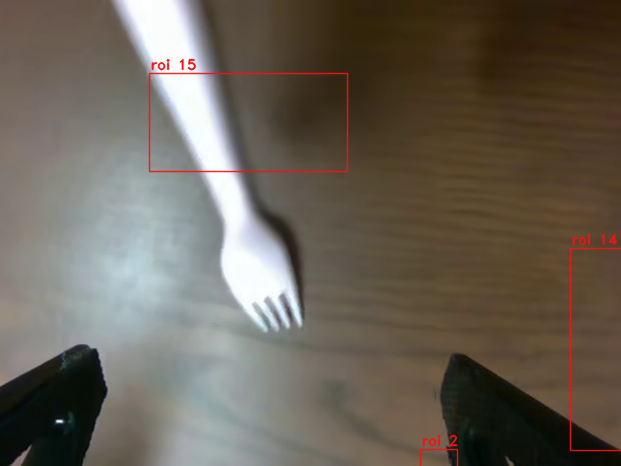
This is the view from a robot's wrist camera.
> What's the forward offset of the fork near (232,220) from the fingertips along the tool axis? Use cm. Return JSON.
{"result_cm": 8.3}
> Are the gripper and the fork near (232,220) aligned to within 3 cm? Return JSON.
{"result": true}
